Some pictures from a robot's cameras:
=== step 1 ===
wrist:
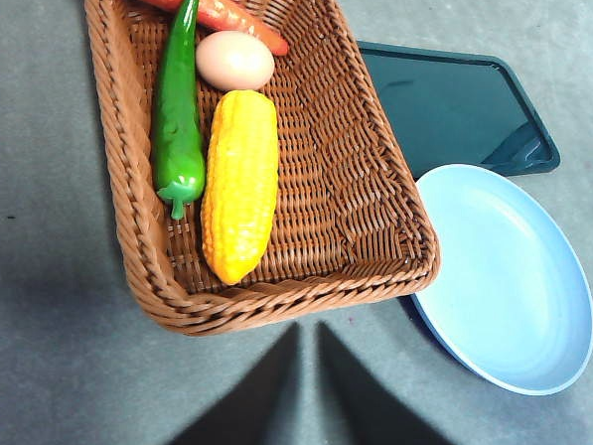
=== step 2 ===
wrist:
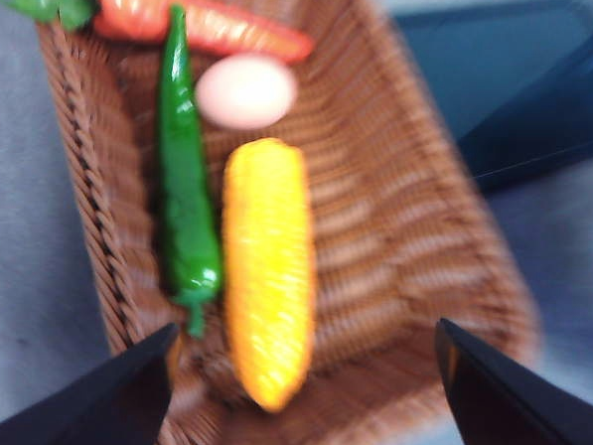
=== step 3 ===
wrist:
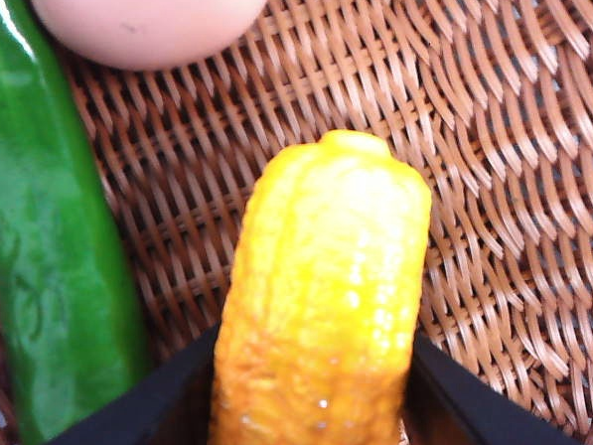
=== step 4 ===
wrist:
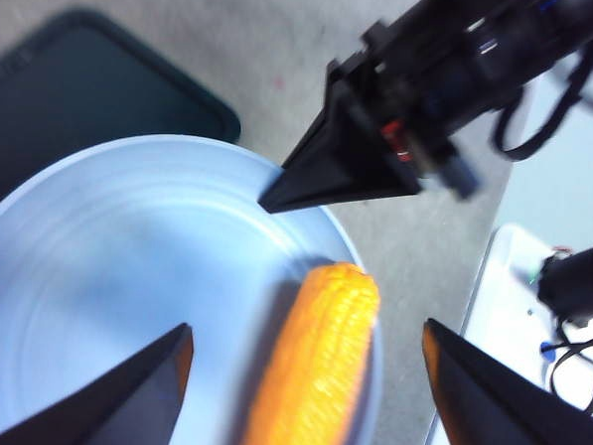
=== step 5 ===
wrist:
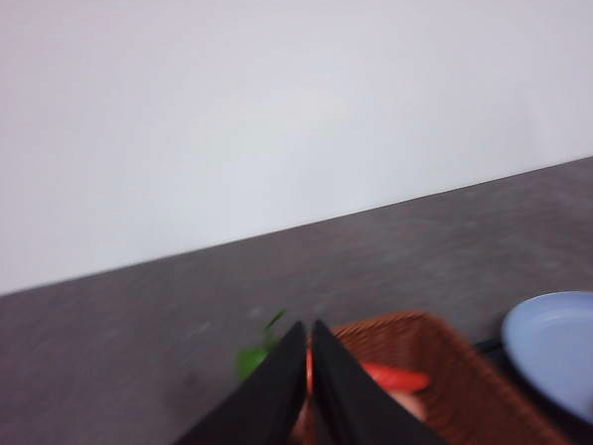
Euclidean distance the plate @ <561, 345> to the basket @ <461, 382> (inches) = 7
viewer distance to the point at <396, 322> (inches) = 18
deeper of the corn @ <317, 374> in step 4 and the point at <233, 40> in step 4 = point at <233, 40> in step 4
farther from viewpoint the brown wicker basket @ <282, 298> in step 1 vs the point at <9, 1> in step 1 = point at <9, 1> in step 1
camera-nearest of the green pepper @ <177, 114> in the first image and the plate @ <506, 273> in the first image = green pepper
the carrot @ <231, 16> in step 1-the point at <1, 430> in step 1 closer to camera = point at <1, 430> in step 1
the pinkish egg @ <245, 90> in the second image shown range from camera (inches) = 11
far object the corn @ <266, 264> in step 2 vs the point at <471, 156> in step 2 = point at <471, 156> in step 2
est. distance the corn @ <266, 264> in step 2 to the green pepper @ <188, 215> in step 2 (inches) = 2
